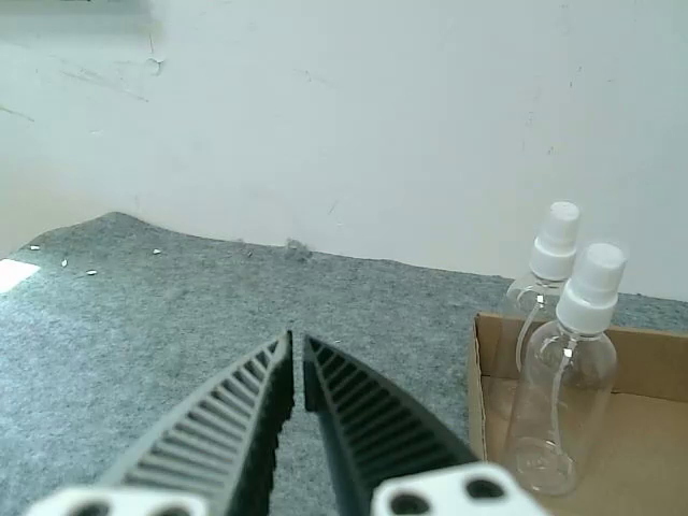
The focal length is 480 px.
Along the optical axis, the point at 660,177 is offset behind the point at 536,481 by 13 centimeters.
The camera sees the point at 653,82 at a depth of 38 centimeters.
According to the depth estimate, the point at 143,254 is 52 centimeters from the camera.
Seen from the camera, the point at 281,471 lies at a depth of 29 centimeters.
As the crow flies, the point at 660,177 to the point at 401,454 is 43 centimeters.
